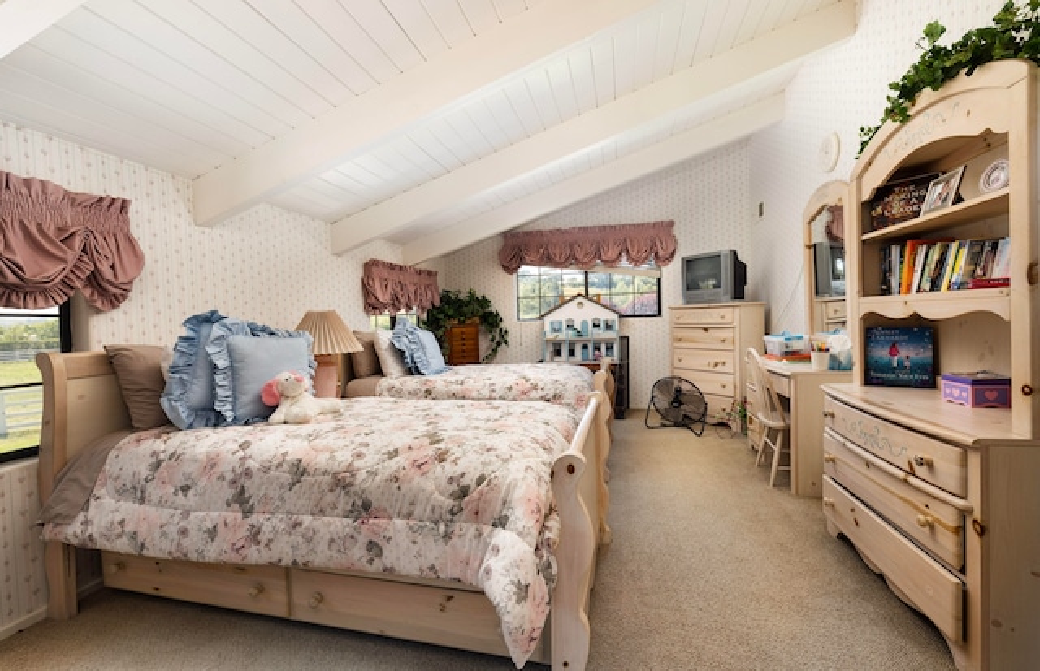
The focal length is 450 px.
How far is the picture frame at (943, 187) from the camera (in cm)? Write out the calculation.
Opposite edges: (965, 165), (920, 215)
Actual size ≈ 26.6 cm
Apparent size = √((965 - 920)² + (215 - 165)²) = 67 px
Distance from the camera = focal length × actual size / apparent size = 450 × 26.6 / 67 = 178.7 cm
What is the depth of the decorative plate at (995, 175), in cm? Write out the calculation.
Opposite edges: (994, 161), (994, 192)
Actual size ≈ 10.7 cm
Apparent size = 192 - 161 = 31 px
Distance from the camera = focal length × actual size / apparent size = 450 × 10.7 / 31 = 155.3 cm
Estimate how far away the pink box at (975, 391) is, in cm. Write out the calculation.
Opposite edges: (940, 388), (1011, 390)
Actual size ≈ 25.4 cm
Apparent size = √((1011 - 940)² + (390 - 388)²) = 71 px
Distance from the camera = focal length × actual size / apparent size = 450 × 25.4 / 71 = 161.0 cm
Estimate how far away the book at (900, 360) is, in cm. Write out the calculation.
Opposite edges: (864, 356), (936, 356)
Actual size ≈ 33.8 cm
Apparent size = 936 - 864 = 72 px
Distance from the camera = focal length × actual size / apparent size = 450 × 33.8 / 72 = 211.2 cm
